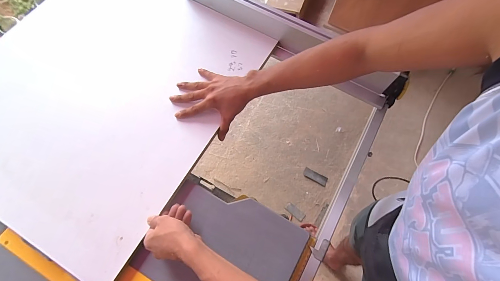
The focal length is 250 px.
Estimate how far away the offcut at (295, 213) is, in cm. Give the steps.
Endpoints: (286, 204), (304, 219)
True size ≈ 12.4 cm
Size in the image = √((304 - 286)² + (219 - 204)²) = 23 px
Distance from the camera = focal length · true size / size in the image = 250 · 12.4 / 23 = 134.8 cm
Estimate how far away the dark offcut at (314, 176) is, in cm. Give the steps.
Endpoints: (303, 170), (326, 182)
True size ≈ 14.9 cm
Size in the image = √((326 - 303)² + (182 - 170)²) = 26 px
Distance from the camera = focal length · true size / size in the image = 250 · 14.9 / 26 = 143.3 cm
